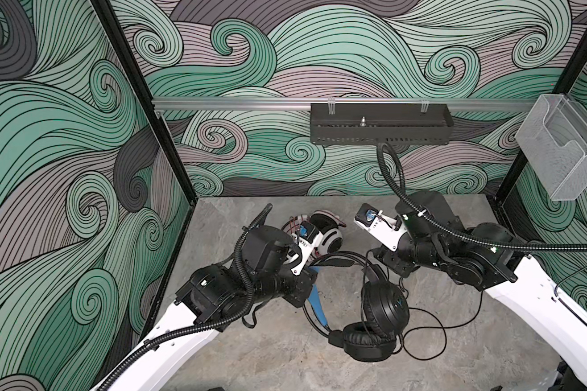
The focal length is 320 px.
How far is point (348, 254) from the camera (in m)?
0.627
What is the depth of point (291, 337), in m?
0.891
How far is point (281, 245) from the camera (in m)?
0.490
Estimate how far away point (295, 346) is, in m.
0.878
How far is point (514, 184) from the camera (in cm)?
121.0
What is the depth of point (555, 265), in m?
0.999
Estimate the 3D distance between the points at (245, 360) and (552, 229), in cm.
99.2
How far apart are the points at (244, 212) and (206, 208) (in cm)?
14.4
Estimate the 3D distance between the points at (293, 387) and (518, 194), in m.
1.009
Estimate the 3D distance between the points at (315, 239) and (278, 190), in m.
0.704
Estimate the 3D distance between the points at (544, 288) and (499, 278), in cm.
6.2
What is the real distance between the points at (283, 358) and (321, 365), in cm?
10.1
